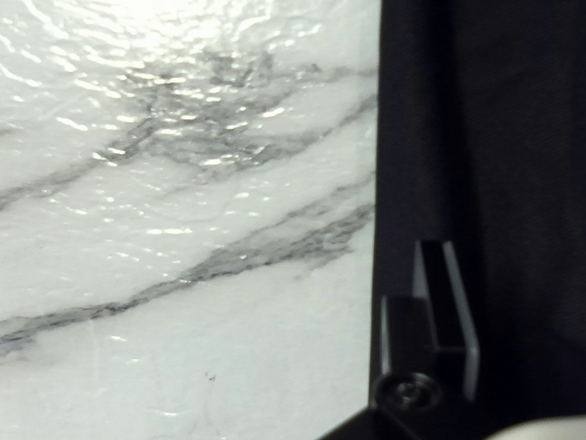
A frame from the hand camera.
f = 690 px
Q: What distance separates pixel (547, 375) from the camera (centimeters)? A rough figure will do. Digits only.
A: 19
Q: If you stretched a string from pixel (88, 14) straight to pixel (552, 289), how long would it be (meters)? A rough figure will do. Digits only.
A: 0.15
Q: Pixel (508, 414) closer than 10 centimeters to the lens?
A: no
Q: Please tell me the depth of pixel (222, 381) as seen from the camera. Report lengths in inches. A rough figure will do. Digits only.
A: 8
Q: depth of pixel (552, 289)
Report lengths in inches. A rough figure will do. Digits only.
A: 7
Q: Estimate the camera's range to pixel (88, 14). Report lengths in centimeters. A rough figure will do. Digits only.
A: 21
